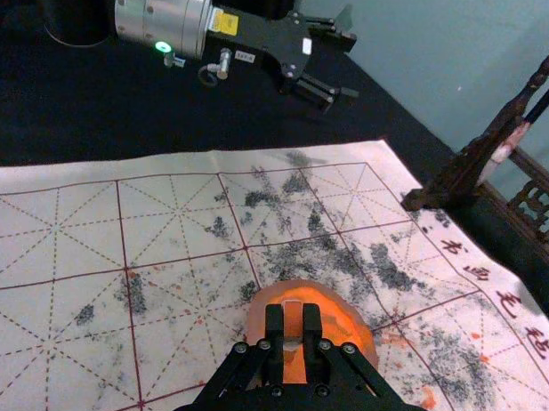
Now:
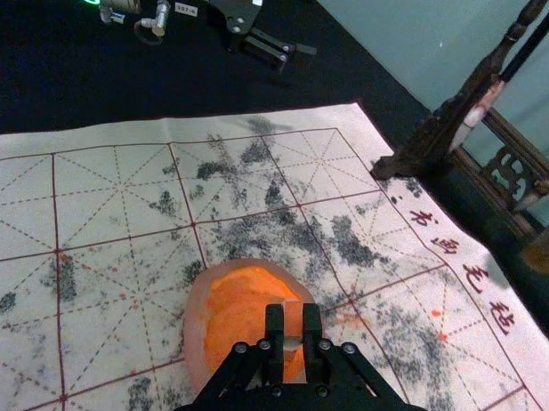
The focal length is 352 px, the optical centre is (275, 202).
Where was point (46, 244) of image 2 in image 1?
[116, 262]
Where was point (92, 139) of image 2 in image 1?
[149, 168]
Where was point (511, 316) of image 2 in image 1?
[546, 341]
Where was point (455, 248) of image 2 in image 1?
[486, 276]
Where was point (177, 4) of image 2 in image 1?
[237, 52]
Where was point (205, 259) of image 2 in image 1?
[259, 280]
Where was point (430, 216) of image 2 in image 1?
[460, 245]
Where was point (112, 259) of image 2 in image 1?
[175, 277]
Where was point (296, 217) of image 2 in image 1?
[337, 243]
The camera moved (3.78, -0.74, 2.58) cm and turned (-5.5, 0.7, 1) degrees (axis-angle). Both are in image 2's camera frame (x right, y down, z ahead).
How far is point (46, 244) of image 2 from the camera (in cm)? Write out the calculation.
Match in image 1: (116, 262)
Lens distortion: small
Corrected for the turn = (116, 262) rotated by (5.5, -0.7, -1) degrees = (114, 231)
Shift in x = 114 - 46 = 68 px
Pixels from centre = 114 - 275 = -161 px
Depth = (focal length × move right - pixels from centre × move ahead) / shift = (352 × 3.78 - (-161) × 2.58) / 68 = (1330.56 - (-415.38)) / 68 = 1745.94 / 68 = 25.7 cm
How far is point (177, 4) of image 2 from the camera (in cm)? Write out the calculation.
Match in image 1: (237, 52)
Lens distortion: small
Corrected for the turn = (237, 52) rotated by (5.5, -0.7, -1) degrees = (228, 11)
Shift in x = 228 - 177 = 51 px
Pixels from centre = 228 - 275 = -47 px
Depth = (focal length × move right - pixels from centre × move ahead) / shift = (352 × 3.78 - (-47) × 2.58) / 51 = (1330.56 - (-121.26)) / 51 = 1451.82 / 51 = 28.5 cm
